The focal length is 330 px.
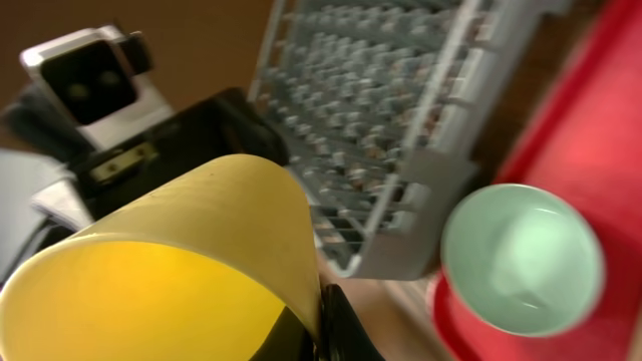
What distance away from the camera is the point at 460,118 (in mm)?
306

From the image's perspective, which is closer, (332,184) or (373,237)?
(373,237)

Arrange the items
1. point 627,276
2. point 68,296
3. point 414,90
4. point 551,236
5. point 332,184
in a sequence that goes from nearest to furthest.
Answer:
point 68,296, point 627,276, point 551,236, point 414,90, point 332,184

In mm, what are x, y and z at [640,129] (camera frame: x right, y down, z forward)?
(239, -37, 239)

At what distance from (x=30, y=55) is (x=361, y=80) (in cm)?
41.7

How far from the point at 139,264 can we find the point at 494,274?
0.313 m

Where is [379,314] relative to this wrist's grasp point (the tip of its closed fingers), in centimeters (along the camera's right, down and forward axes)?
(8.4, 14.7, 34.5)

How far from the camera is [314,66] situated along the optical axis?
0.635 m

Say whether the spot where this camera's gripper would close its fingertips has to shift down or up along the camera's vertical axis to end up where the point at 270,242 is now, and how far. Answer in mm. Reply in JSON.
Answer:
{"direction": "up", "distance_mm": 20}

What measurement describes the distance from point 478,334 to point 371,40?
420 mm

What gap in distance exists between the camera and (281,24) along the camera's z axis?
0.655 m

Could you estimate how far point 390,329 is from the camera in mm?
418

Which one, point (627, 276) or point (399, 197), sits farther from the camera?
point (399, 197)

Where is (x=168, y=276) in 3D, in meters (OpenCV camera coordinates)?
(-0.054, 0.035, 0.117)

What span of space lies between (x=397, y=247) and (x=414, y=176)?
0.281ft

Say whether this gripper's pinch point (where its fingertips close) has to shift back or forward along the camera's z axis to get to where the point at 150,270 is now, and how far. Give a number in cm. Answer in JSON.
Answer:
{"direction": "forward", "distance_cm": 1.8}

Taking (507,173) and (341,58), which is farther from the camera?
(341,58)

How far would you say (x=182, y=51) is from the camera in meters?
0.732

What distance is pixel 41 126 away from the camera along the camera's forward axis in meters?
0.248

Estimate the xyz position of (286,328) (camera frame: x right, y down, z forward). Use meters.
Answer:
(-0.006, 0.030, 0.066)

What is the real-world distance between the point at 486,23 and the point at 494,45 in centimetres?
2.0

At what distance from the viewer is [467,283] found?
11.88 inches

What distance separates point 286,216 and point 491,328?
1.003 ft

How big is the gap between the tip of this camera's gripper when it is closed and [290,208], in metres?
0.030

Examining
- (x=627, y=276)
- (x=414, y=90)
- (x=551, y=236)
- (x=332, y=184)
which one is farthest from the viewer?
(x=332, y=184)

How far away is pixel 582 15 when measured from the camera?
0.280 metres

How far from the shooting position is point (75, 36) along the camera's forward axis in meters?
0.180
